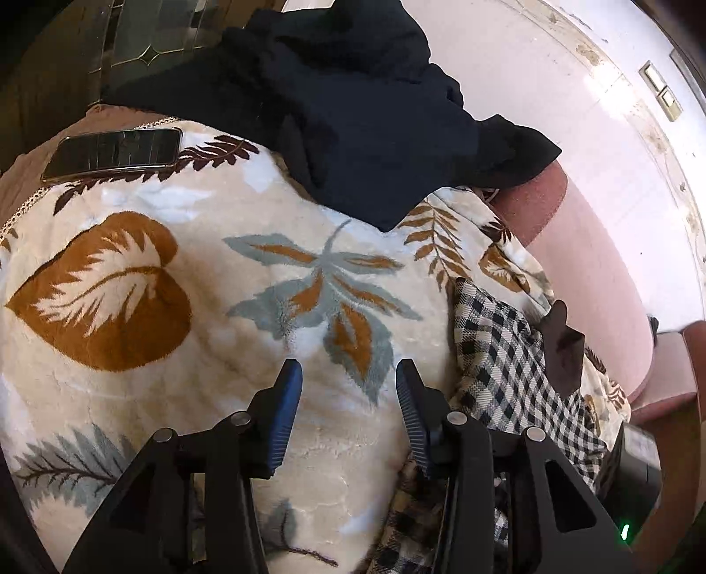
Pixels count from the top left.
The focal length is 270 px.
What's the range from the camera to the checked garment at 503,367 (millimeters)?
228 millimeters.
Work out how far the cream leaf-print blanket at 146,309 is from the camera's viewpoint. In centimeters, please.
Its depth is about 13.4 centimeters.
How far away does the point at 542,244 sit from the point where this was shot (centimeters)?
Around 42.5 centimeters.
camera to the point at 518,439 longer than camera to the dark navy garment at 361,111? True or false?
false
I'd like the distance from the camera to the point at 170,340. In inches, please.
Looks like 5.3 inches.
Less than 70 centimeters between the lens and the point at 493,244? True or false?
true
